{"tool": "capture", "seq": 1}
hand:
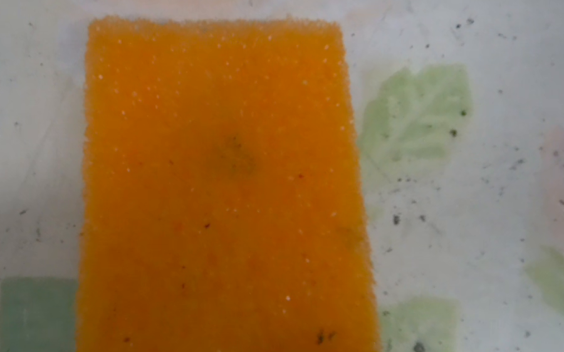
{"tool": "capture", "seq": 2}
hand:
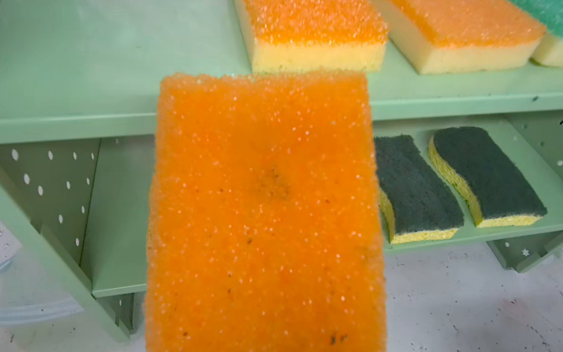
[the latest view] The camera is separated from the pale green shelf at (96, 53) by 159 millimeters.
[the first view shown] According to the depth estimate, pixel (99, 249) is 89 millimeters from the camera.
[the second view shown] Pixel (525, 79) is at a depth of 192 millimeters.
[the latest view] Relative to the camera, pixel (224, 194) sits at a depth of 77 millimeters.
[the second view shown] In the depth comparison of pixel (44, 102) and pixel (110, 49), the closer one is pixel (44, 102).
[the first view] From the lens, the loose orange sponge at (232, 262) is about 95 millimeters away.
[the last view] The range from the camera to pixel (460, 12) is 189 millimeters.
